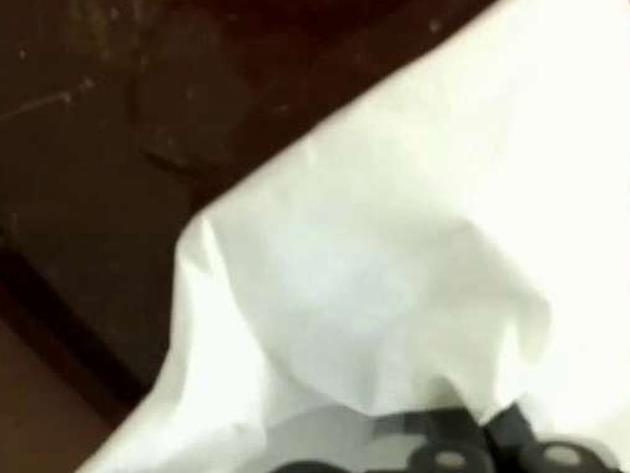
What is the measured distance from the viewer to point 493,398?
14.3 centimetres

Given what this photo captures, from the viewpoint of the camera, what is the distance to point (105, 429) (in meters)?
0.179

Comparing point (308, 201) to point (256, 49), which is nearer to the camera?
point (308, 201)

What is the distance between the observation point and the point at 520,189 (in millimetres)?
137

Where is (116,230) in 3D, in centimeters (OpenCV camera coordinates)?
(-3.9, -0.1, 17.7)

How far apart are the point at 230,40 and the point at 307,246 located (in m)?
0.049

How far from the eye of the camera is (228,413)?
0.145 meters

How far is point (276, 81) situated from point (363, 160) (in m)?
0.042

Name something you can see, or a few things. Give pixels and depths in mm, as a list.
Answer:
- tissue [401, 267]: 139 mm
- dark dresser [114, 66]: 169 mm

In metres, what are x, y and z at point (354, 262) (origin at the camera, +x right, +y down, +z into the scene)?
(0.006, 0.004, 0.139)

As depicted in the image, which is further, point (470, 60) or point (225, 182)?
point (225, 182)

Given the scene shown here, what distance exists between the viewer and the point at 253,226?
139mm

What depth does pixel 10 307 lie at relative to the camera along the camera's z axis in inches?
7.00

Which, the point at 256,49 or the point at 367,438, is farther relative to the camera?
the point at 256,49

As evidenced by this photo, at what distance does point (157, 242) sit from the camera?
0.585 feet

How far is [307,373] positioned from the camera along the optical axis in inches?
5.72
